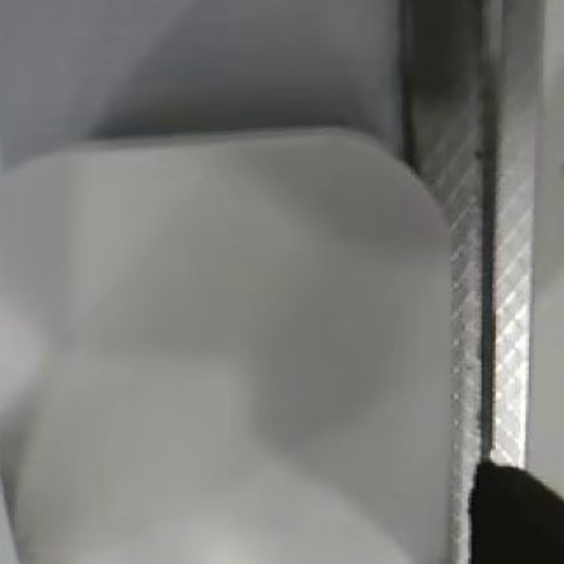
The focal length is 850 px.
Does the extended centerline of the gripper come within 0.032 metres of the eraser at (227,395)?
Yes.

